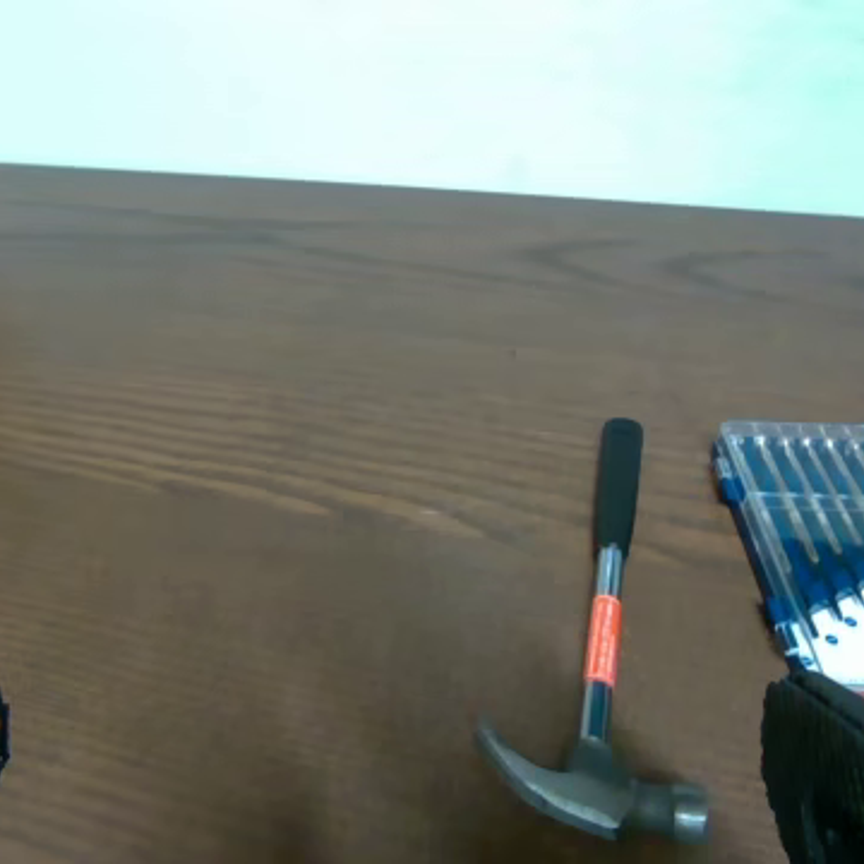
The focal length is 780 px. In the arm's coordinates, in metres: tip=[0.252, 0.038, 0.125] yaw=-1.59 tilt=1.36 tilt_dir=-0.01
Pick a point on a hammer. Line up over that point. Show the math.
Hammer: at (591, 795)
Going straight down, the gripper lands: below the picture
Gap right in the picture ≈ 0.054 m
Gap up in the picture ≈ 0.051 m
Picture right, in the arm's axes = (cos(yaw), sin(yaw)) = (cos(-1.59), sin(-1.59)) = (-0.019, -1.000)
Picture up, in the arm's axes = (-sin(yaw), cos(yaw)) = (1.000, -0.019)
Move = gap right × picture right + gap up × picture up = 0.054 × (-0.019, -1.000) + 0.051 × (1.000, -0.019) = (0.050, -0.055) m
Target = tip + move = (0.252, 0.038) + (0.050, -0.055) = (0.302, -0.017) m
Distance to move = √(0.050² + (-0.055)²) = 0.074 m
Lined up already (within 0.02 m)? 0.074 ≥ 0.02, so no
